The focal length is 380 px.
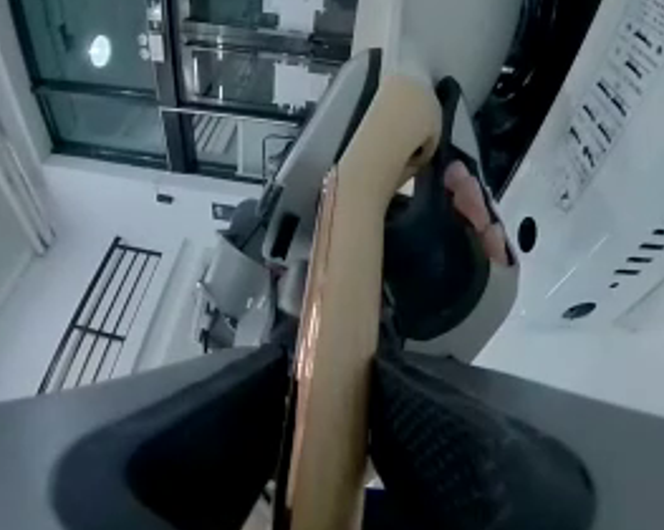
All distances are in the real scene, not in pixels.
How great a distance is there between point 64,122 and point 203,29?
239.7 centimetres

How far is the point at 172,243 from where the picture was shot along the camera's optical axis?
16.031ft

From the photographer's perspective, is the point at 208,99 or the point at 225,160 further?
the point at 225,160

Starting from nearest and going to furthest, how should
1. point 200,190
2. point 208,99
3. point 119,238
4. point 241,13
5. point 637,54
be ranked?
point 637,54 < point 241,13 < point 208,99 < point 200,190 < point 119,238

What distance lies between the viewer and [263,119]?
3.541 m

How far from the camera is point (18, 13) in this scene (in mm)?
2676

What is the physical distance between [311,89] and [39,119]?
332.7 centimetres

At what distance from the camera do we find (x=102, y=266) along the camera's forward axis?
4579 millimetres

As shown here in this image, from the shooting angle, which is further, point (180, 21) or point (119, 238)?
point (119, 238)

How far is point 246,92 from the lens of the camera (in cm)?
336.9

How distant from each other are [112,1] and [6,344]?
160.45 inches

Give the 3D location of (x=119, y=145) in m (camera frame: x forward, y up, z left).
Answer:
(4.108, 1.342, 2.587)

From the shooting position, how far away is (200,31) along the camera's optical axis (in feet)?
9.358

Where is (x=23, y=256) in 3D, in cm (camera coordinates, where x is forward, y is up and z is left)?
(437.7, -9.3, 408.5)

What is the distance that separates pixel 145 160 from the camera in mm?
4226

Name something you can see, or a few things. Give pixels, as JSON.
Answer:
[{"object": "handle", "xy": [332, 321]}]

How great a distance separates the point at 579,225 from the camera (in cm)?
18.5

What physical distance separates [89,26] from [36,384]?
390.1 cm
